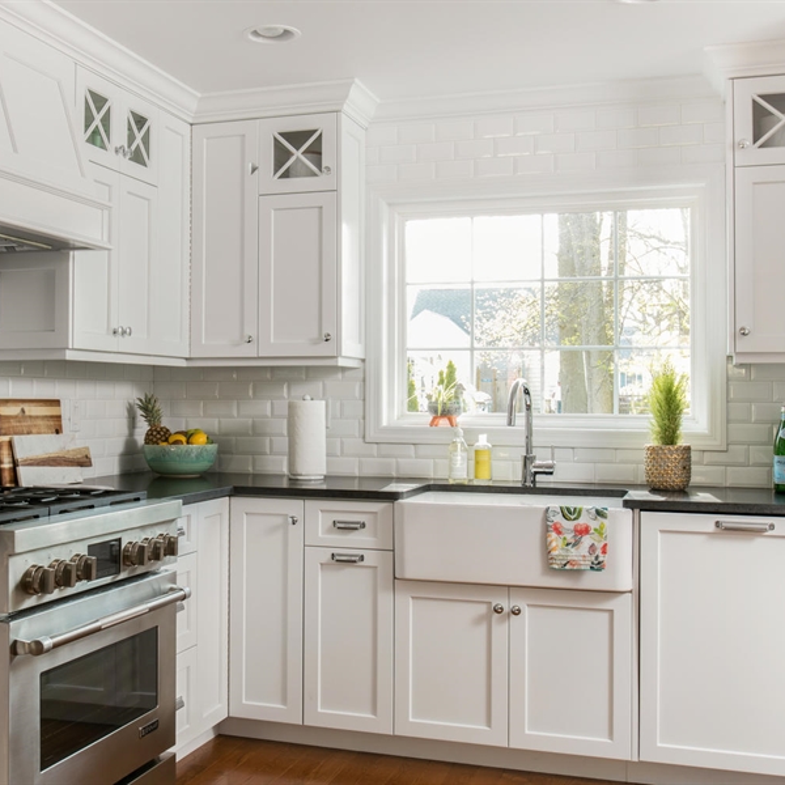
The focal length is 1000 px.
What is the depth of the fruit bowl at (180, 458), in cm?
394.7
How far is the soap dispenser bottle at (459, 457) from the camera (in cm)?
388.5
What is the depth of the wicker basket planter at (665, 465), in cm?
354.9
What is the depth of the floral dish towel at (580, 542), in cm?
318.8
